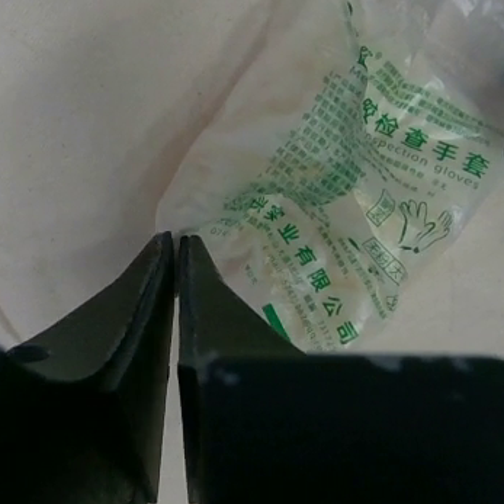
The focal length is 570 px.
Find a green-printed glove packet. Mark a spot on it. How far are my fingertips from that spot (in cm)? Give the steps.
Where the fingertips would meet: at (179, 246), depth ≈ 14.9 cm
Green-printed glove packet: at (349, 159), depth ≈ 15.7 cm
Ahead = object depth - fingertip depth = 15.7 - 14.9 = 0.8 cm
Right of the fingertips ≈ 4.6 cm
Down from the fingertips ≈ -2.3 cm
Distance = sqrt(ahead^2 + right^2 + down^2) = sqrt(0.8^2 + 4.6^2 + (-2.3)^2) = 5.2 cm
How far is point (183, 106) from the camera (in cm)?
15.9
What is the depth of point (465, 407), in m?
0.031
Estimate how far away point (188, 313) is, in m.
0.093
